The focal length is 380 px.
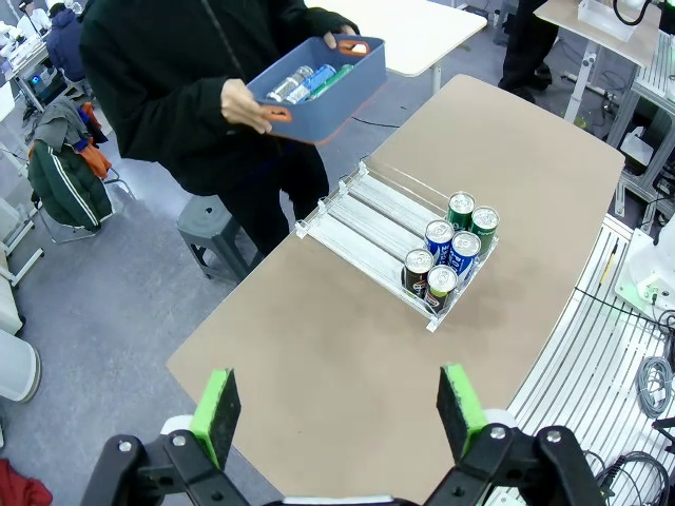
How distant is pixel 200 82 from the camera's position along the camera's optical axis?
25.83 inches

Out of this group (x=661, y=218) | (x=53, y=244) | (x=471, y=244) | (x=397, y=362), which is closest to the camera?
(x=471, y=244)

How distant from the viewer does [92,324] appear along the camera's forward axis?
1835 mm

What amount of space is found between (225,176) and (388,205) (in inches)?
15.86

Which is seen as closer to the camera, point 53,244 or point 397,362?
point 397,362

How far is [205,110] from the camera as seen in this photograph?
0.650 meters

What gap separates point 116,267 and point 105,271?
86mm

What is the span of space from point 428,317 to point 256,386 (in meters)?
0.366

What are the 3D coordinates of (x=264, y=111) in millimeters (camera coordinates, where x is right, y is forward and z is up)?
(-139, 656, 266)

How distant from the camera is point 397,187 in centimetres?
89.7

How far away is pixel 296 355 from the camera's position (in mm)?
730

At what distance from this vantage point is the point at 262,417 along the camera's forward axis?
676mm

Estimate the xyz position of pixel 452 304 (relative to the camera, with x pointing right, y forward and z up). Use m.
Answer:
(0.224, 0.725, -0.096)

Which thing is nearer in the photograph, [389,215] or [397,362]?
[397,362]

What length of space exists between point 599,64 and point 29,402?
492.6 cm

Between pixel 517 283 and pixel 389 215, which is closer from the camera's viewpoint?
pixel 517 283

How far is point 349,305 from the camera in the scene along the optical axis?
2.517 feet

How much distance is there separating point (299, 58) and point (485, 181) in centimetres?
52.4

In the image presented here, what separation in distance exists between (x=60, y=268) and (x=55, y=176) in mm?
755

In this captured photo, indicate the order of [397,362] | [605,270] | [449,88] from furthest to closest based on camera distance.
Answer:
1. [449,88]
2. [605,270]
3. [397,362]

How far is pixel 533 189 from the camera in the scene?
84.3 cm

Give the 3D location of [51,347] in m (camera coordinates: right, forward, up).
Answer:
(-1.753, 1.786, -0.559)

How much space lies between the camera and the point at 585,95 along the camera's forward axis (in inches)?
89.56
